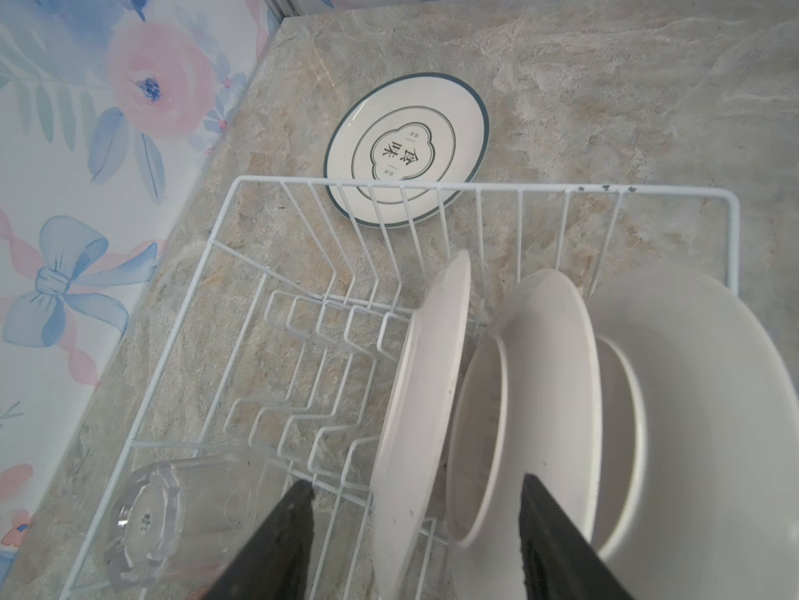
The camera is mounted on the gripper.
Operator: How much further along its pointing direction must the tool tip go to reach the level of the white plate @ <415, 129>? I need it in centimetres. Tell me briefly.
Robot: 34.5 cm in the pointing direction.
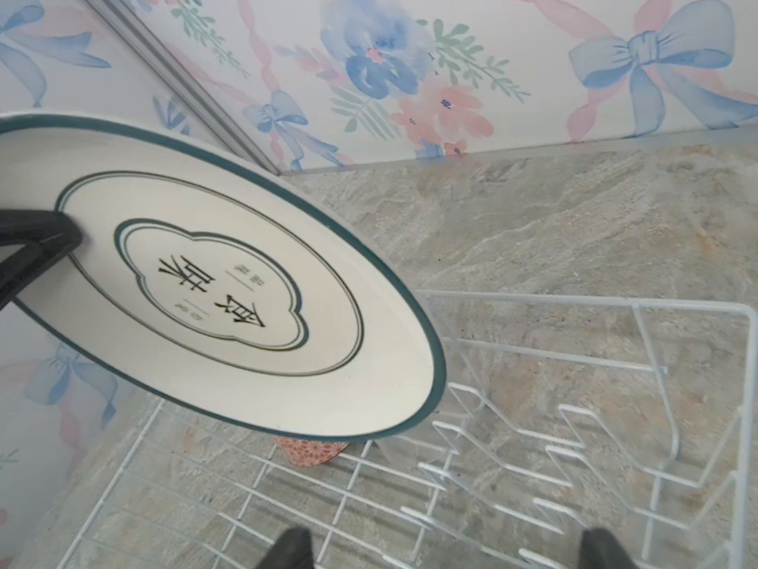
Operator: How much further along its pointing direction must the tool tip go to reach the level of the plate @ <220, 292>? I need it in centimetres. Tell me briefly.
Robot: 11.4 cm in the pointing direction.
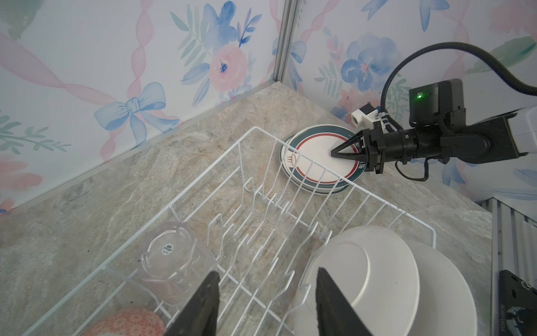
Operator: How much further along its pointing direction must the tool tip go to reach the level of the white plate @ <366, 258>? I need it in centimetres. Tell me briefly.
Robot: 8.9 cm in the pointing direction.
